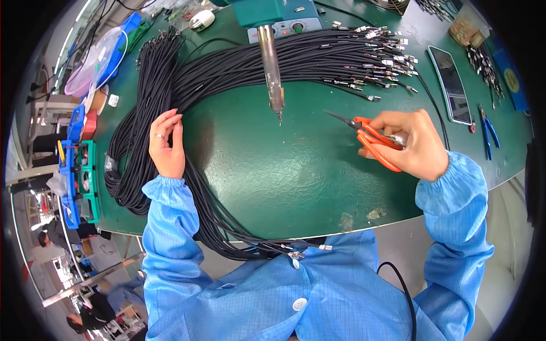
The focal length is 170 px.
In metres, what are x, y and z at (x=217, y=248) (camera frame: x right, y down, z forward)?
(-0.109, 0.129, 0.307)

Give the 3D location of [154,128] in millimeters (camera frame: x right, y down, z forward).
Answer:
(-197, -89, 229)

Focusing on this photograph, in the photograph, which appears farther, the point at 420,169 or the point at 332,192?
the point at 332,192

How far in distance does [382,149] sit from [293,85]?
0.168m

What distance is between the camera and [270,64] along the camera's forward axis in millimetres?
129

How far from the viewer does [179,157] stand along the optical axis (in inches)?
10.07

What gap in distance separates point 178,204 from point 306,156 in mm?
216

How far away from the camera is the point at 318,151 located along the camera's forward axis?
24.8cm

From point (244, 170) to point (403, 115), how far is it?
237 millimetres

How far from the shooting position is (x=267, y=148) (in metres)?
0.267

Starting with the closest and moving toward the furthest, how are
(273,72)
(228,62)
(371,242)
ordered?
1. (273,72)
2. (228,62)
3. (371,242)

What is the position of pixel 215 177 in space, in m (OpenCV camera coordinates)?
(-0.100, -0.008, 0.290)

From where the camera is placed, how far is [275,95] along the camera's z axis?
151 mm

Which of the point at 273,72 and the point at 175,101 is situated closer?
the point at 273,72

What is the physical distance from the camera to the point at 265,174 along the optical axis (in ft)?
0.886

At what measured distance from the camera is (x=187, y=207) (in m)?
0.257

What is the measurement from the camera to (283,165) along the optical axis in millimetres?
262

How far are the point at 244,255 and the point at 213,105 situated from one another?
290 mm

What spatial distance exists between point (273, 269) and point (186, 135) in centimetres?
29.1

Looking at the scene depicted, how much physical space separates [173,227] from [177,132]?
0.161 m

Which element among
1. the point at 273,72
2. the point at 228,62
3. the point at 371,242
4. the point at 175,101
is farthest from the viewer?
the point at 371,242

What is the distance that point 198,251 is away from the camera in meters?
0.332

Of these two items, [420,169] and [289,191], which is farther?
[289,191]
